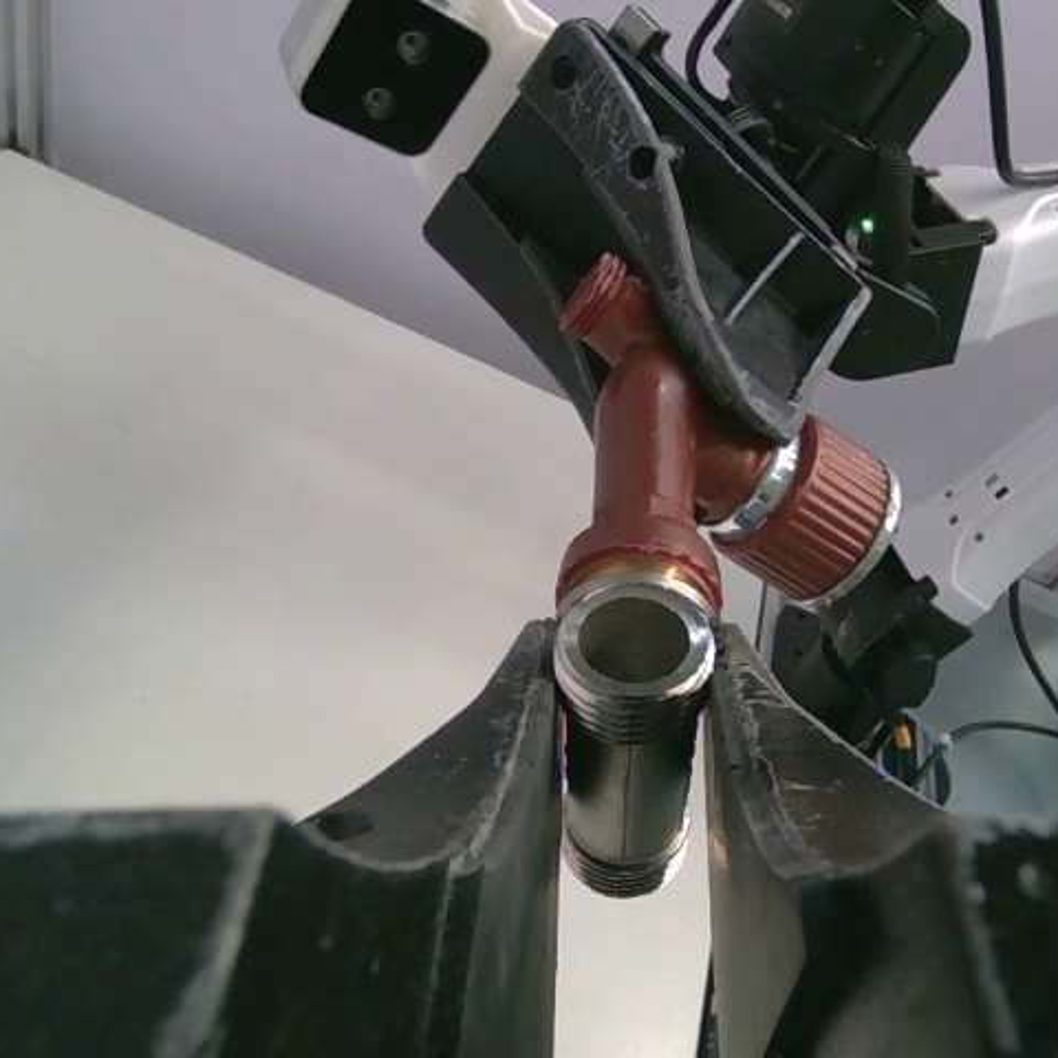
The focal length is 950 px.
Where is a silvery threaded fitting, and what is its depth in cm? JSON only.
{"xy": [633, 644], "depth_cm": 13.7}
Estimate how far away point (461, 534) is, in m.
0.649
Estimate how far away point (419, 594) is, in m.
0.595
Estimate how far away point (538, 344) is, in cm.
24.0
